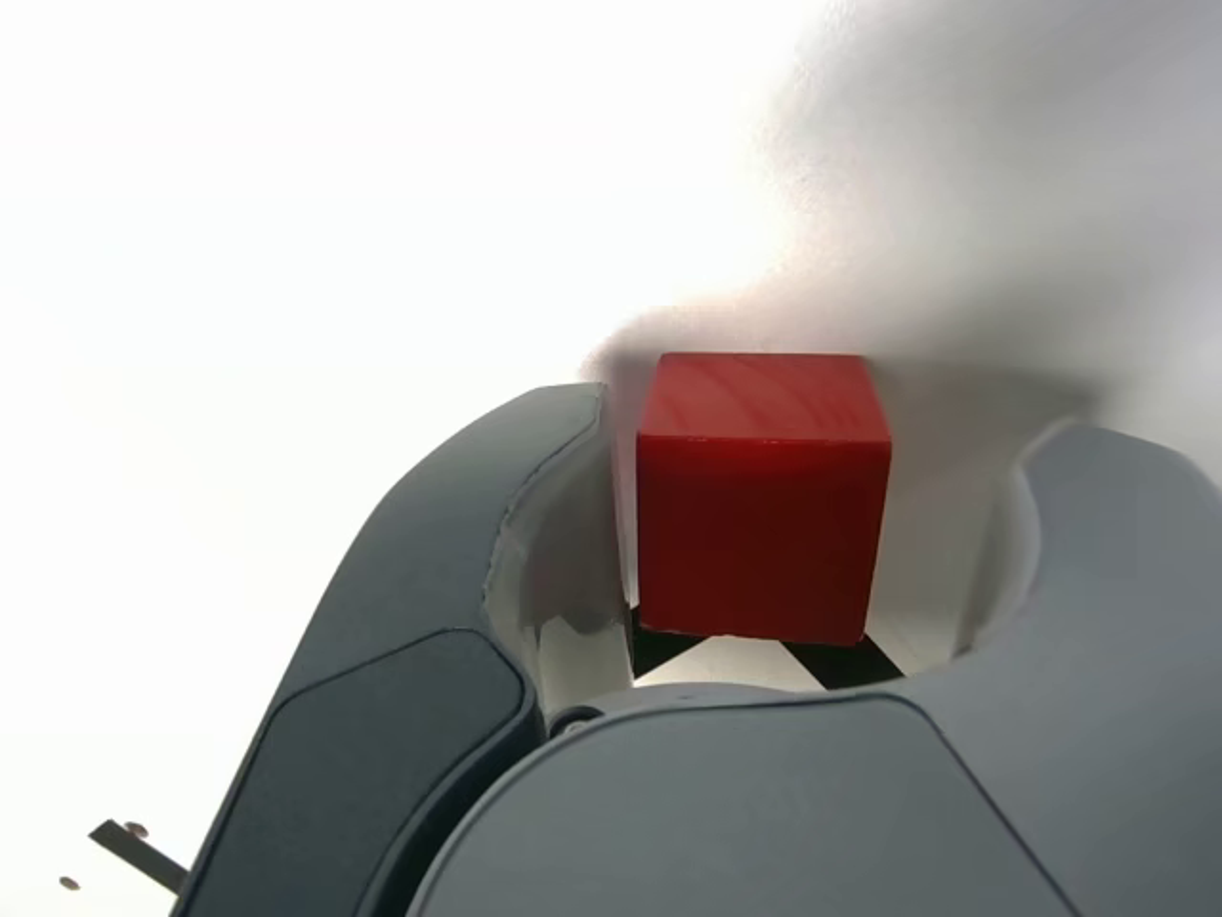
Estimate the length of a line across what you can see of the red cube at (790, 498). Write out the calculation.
Actual size ~ 3.7 cm
Edge pixels: (639, 495), (883, 501)
Apparent size = sqrt((883 - 639)**2 + (501 - 495)**2) = 244 px
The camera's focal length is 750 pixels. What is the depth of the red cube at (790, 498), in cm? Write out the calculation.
Depth = focal length * actual size / apparent size = 750 * 3.7 / 244 = 11.4 cm
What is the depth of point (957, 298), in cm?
13.7
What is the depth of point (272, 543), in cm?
19.5
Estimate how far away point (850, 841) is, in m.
0.051
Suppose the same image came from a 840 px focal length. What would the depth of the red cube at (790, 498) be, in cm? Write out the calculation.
Depth = focal length * actual size / apparent size = 840 * 3.7 / 244 = 12.7 cm
